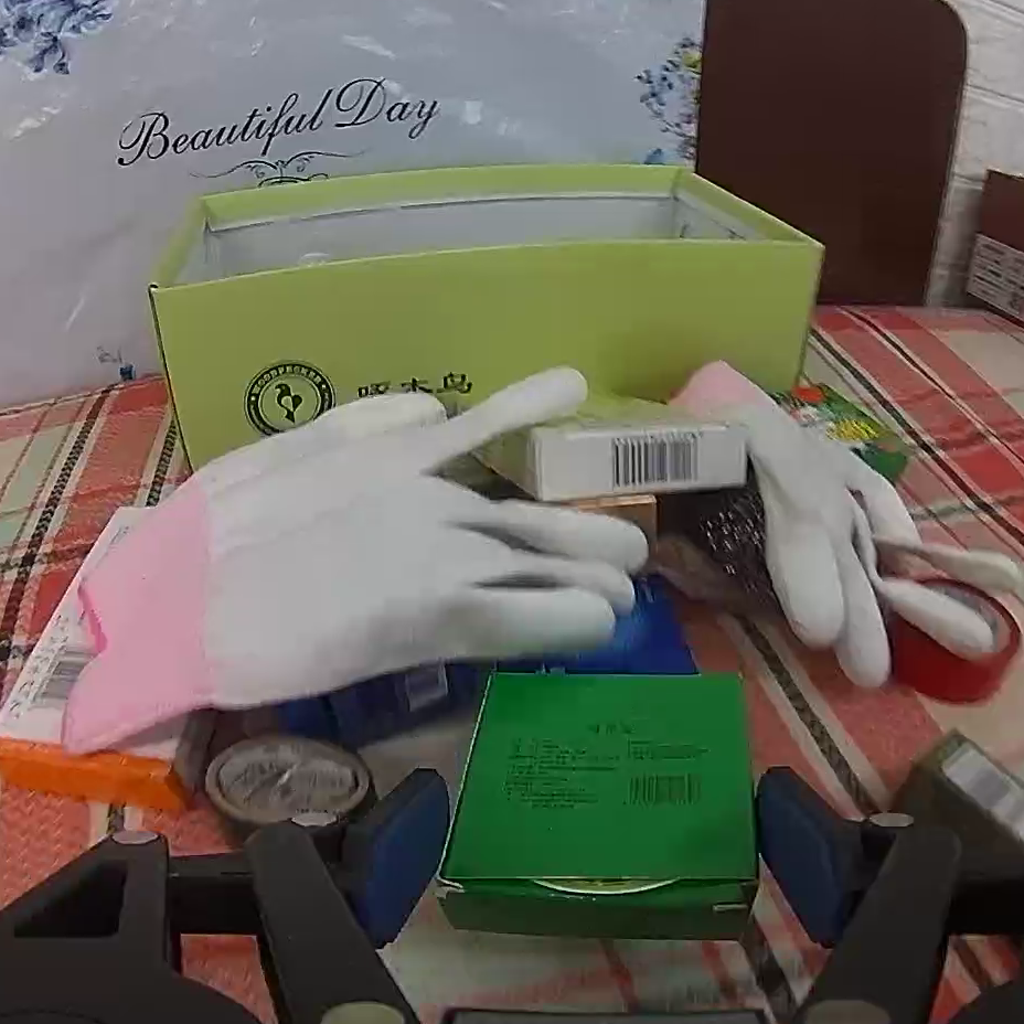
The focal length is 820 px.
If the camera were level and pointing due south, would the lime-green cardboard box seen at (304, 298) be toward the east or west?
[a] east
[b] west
[a] east
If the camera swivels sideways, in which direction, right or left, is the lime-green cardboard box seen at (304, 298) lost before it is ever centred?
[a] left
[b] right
[b] right
